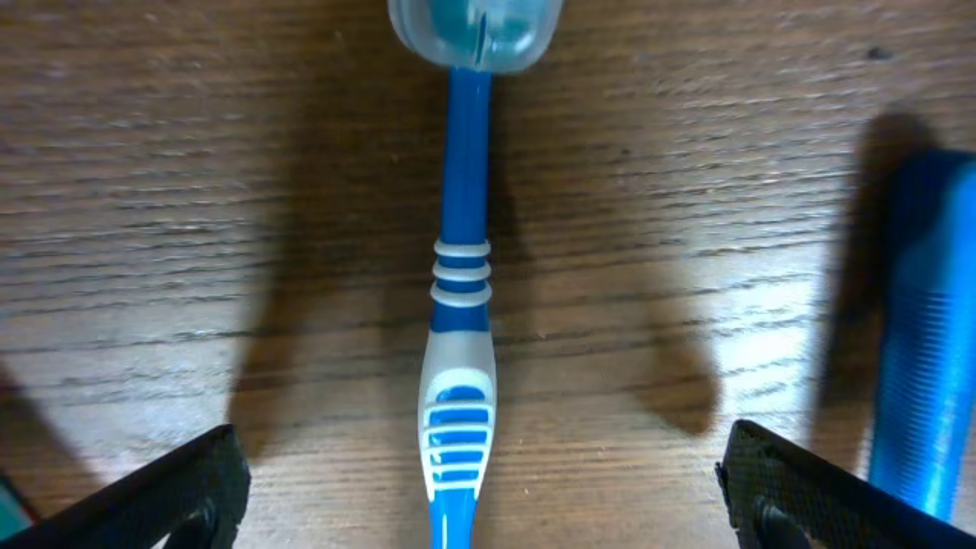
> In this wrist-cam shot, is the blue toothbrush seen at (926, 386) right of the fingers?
yes
